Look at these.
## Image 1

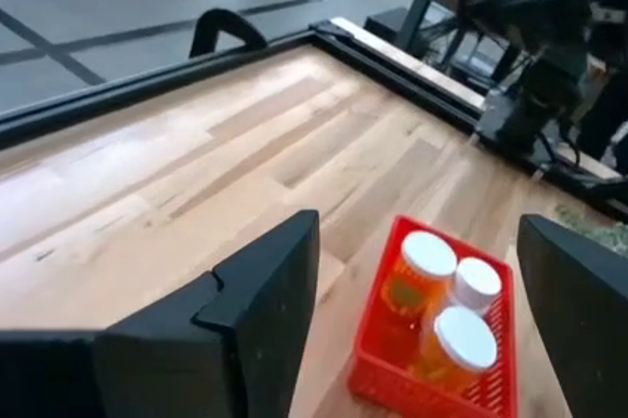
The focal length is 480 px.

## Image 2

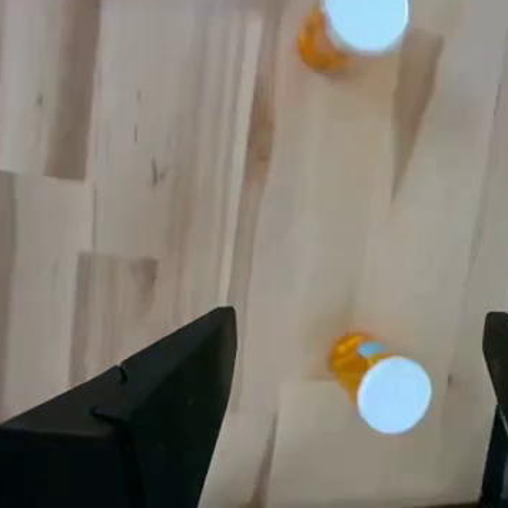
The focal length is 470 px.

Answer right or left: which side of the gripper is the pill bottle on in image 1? right
